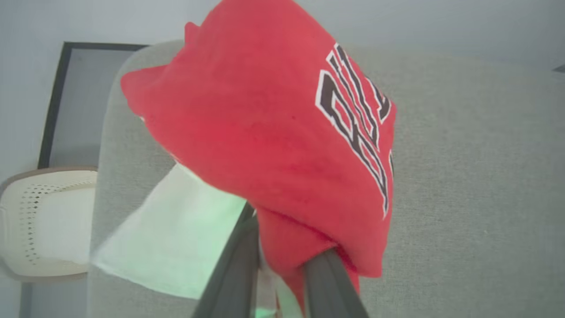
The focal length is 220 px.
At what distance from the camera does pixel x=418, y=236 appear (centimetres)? 25.2
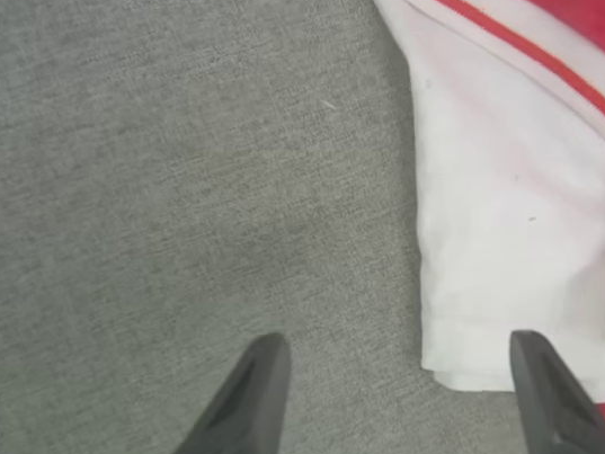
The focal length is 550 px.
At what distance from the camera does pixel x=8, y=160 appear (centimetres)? 18.3
